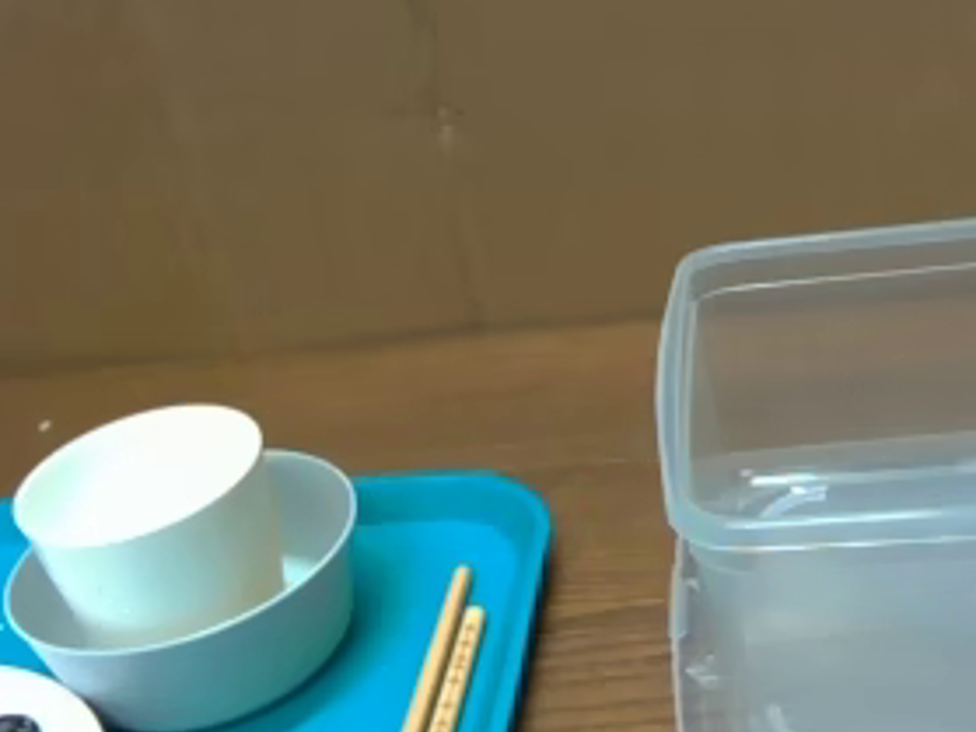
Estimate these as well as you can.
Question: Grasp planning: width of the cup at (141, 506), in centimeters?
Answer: Just about 7.1 cm.

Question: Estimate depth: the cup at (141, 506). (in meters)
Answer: Its depth is about 0.364 m.

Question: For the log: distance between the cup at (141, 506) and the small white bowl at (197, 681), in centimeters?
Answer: roughly 5.9 cm

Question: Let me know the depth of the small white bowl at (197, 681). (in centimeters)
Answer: Approximately 36.2 cm.

